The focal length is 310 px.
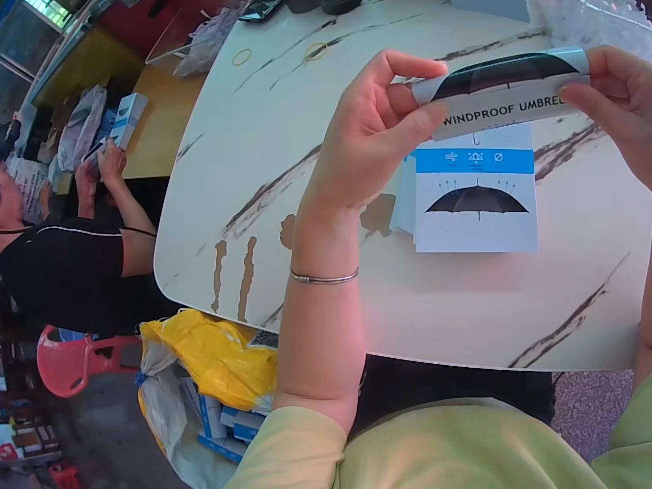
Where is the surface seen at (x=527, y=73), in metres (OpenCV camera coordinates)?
(0.117, -0.107, 0.133)

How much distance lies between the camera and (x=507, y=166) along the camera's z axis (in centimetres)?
25.2

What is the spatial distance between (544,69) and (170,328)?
0.444 m

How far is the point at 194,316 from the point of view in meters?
0.368

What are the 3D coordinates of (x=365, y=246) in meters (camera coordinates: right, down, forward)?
(0.041, 0.002, 0.316)

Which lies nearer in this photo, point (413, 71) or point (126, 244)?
point (413, 71)

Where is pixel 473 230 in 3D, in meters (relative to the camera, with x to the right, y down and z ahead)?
(0.135, -0.013, 0.258)

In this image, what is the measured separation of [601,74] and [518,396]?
409 millimetres

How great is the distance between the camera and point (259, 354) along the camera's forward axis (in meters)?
0.336

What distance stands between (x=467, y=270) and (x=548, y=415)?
1.019 ft

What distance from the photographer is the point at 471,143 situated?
267 millimetres

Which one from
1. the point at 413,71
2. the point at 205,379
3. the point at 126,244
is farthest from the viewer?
the point at 126,244

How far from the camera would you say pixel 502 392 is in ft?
1.086

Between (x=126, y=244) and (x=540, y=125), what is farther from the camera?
(x=126, y=244)

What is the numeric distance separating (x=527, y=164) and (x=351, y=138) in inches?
7.54

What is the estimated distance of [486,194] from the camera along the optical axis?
25.9 cm

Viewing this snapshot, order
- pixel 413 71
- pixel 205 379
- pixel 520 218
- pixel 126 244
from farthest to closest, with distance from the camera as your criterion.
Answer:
pixel 126 244 → pixel 205 379 → pixel 520 218 → pixel 413 71

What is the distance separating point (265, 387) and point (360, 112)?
293 mm

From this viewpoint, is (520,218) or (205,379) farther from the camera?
(205,379)

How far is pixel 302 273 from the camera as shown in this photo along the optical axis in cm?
23.9

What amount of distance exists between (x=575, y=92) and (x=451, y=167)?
0.155m

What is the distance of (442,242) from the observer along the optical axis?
0.268 meters

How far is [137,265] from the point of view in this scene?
555mm
